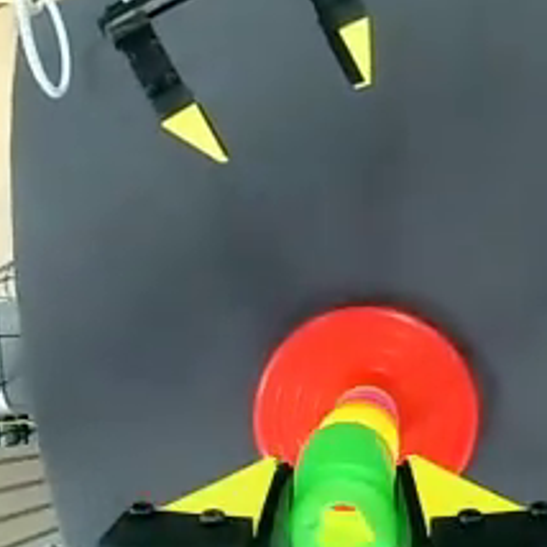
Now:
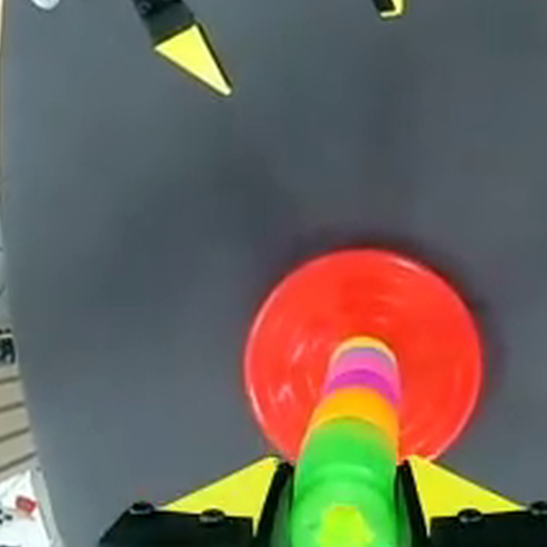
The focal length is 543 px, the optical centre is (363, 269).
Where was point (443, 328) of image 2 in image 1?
[438, 374]
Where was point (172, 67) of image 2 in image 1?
[175, 141]
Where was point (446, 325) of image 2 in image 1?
[440, 371]
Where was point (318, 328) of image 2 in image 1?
[319, 384]
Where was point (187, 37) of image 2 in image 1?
[188, 113]
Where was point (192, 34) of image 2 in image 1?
[193, 111]
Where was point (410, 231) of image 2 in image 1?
[401, 288]
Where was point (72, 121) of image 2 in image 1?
[83, 202]
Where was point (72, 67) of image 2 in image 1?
[81, 152]
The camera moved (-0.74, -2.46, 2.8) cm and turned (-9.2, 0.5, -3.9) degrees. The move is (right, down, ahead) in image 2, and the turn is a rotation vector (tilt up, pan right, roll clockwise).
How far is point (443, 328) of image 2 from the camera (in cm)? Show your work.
Match in image 1: (438, 374)
Lens distortion: small
Without the rotation = (438, 374) rotated by (9.2, -0.5, 3.9) degrees = (428, 290)
Disparity in y = 290 - 328 = -38 px
Pixels from centre = 290 - 269 = 21 px
Depth = (focal length × move down - pixels from centre × move ahead) / disparity = (543 × (-2.46) - 21 × 2.8) / (-38) = (-1335.78 - 58.8) / (-38) = -1394.58 / (-38) = 36.7 cm
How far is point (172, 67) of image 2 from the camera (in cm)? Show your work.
Match in image 1: (175, 141)
Lens distortion: too large to triangulate
Depth ≈ 40.7 cm
